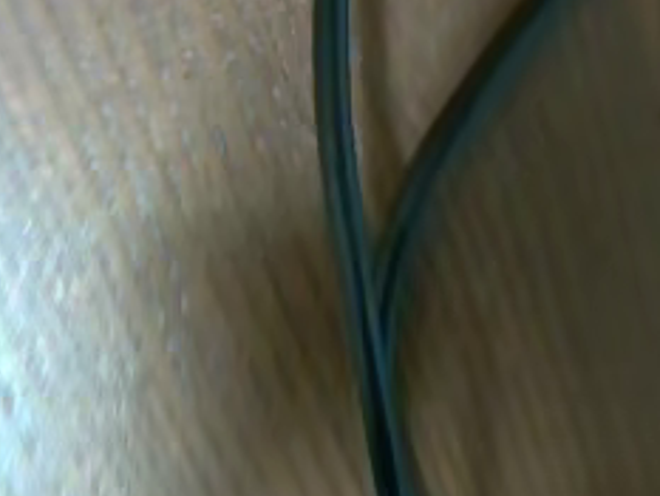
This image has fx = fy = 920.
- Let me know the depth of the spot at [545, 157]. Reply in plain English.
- The spot at [545, 157] lies at roughly 5.8 inches from the camera.
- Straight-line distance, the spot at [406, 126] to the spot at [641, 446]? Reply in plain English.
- The Euclidean distance from the spot at [406, 126] to the spot at [641, 446] measures 2.8 inches.
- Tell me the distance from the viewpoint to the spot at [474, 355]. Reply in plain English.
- The distance from the camera to the spot at [474, 355] is 5.9 inches.
